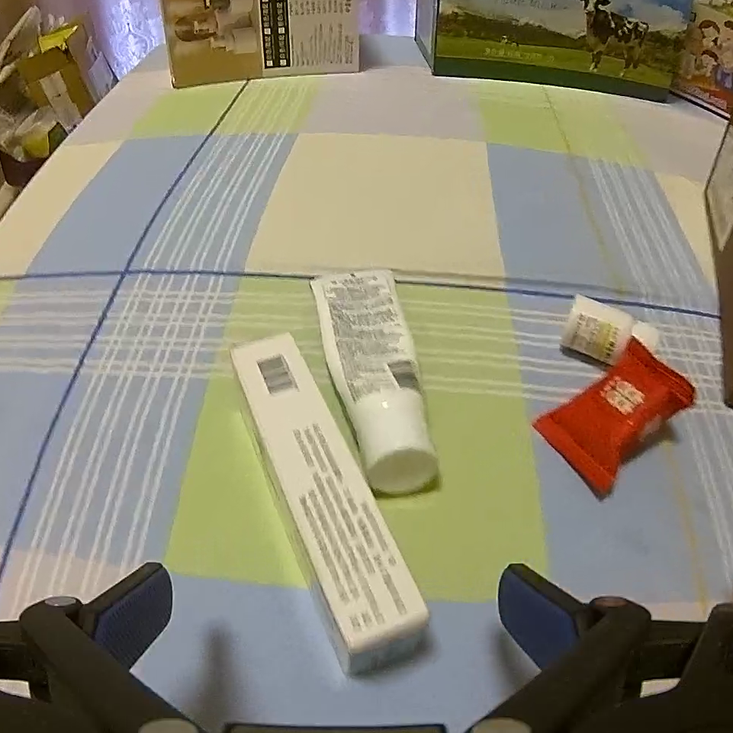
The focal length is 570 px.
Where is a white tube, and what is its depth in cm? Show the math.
Position in the image: (366, 338)
Edge pixels: (337, 391), (418, 373)
Size in pixels = √((418 - 337)² + (391 - 373)²) = 83 px
Real size ≈ 3.5 cm
Distance = focal length · real size / size in pixels = 570 · 3.5 / 83 = 24.0 cm
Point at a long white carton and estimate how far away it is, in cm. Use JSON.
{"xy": [374, 616], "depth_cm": 15.9}
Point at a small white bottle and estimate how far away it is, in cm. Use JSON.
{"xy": [599, 331], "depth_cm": 25.2}
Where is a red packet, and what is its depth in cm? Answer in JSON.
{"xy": [603, 424], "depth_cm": 22.3}
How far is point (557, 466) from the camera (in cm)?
23.4
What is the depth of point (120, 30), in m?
1.183
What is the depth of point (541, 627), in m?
0.111
